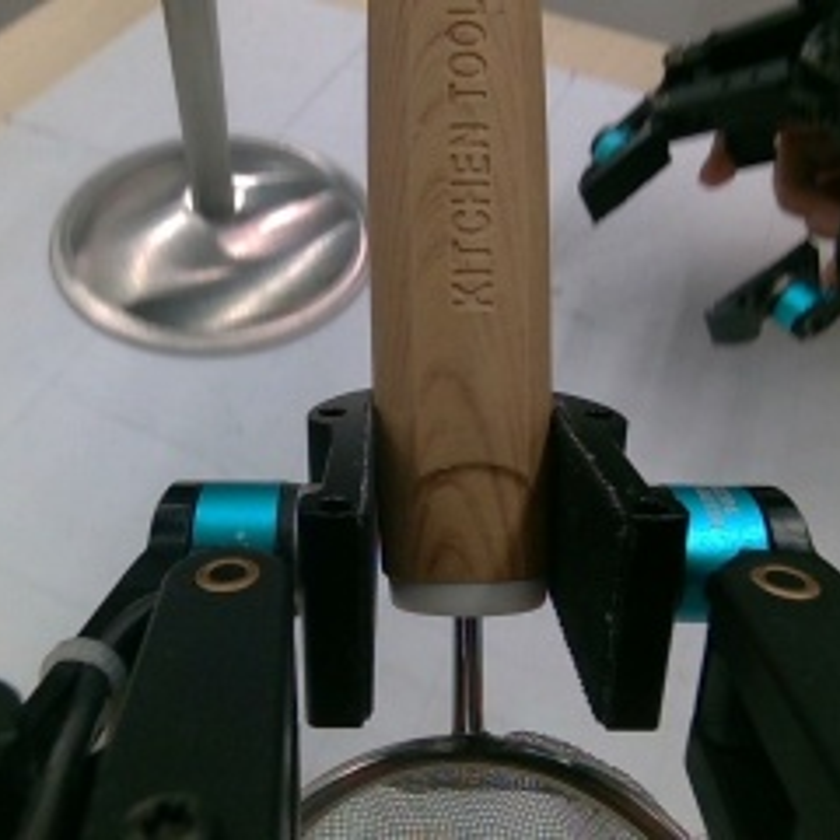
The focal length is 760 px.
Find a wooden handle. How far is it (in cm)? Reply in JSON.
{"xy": [460, 183], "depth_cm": 9.1}
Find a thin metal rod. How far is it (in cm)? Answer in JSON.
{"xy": [190, 43], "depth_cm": 27.7}
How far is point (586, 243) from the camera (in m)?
0.37
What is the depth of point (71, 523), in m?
0.26
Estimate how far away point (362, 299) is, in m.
0.34
